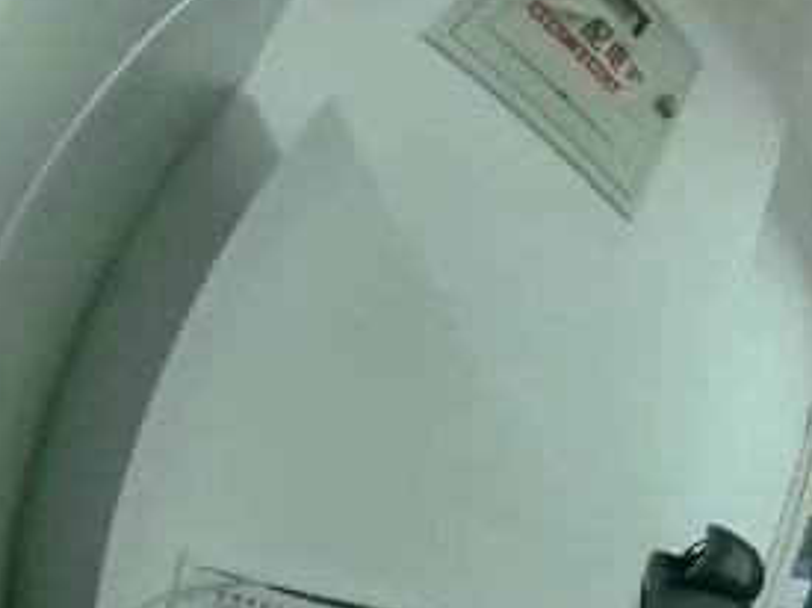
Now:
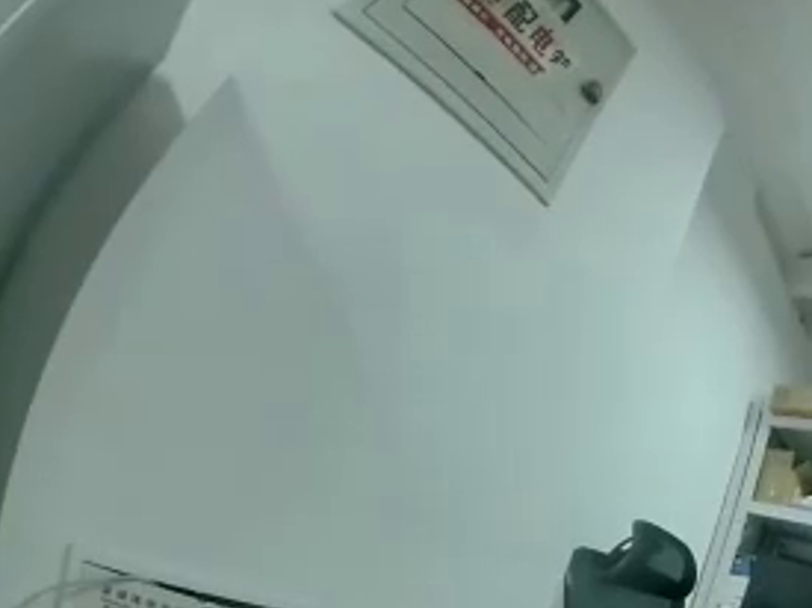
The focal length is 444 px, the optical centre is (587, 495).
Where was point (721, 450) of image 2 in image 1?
[784, 453]
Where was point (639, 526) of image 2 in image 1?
[712, 530]
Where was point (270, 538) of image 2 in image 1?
[379, 543]
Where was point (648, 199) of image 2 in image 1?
[720, 210]
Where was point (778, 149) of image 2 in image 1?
out of view
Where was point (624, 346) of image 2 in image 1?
[700, 356]
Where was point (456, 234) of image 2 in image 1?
[548, 252]
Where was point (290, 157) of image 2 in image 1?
[393, 179]
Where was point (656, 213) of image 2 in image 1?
[728, 224]
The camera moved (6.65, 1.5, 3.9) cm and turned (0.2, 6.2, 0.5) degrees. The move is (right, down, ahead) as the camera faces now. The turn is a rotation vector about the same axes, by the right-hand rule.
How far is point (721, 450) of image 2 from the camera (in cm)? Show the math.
Match in image 1: (784, 453)
Lens distortion: too large to triangulate
Depth by eye ~ 185.5 cm
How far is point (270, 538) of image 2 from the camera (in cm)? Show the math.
Match in image 1: (379, 543)
Lens distortion: too large to triangulate
Depth by eye ~ 51.5 cm
